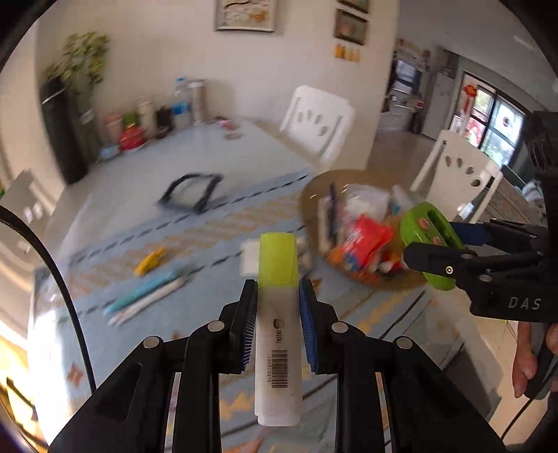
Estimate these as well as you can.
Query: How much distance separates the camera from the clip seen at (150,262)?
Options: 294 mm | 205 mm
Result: 294 mm
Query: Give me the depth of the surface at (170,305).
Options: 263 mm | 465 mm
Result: 263 mm
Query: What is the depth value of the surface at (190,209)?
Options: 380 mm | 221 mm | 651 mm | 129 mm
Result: 380 mm
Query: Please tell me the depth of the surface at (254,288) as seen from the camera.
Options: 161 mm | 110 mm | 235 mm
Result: 110 mm
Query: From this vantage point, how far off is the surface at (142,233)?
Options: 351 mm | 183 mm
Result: 351 mm
